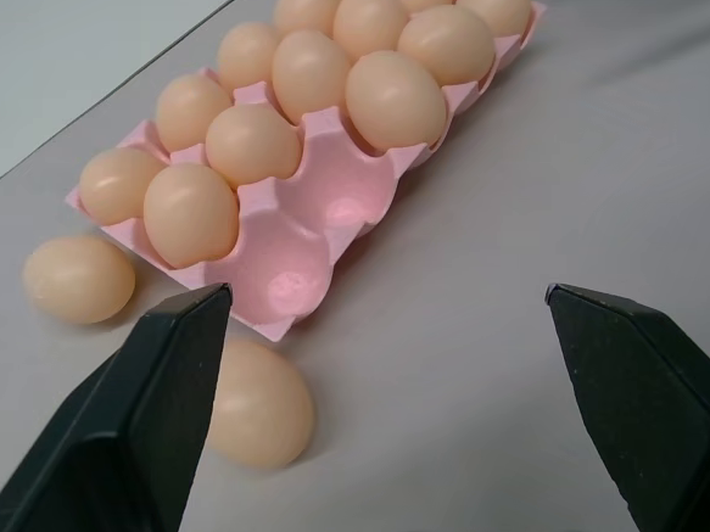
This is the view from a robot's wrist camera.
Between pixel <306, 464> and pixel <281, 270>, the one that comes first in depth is pixel <306, 464>.
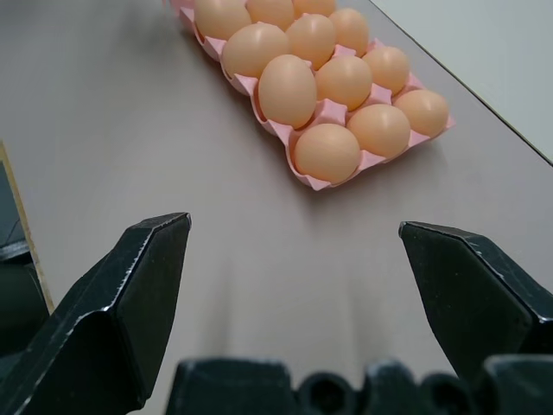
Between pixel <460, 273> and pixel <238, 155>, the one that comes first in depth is pixel <460, 273>.
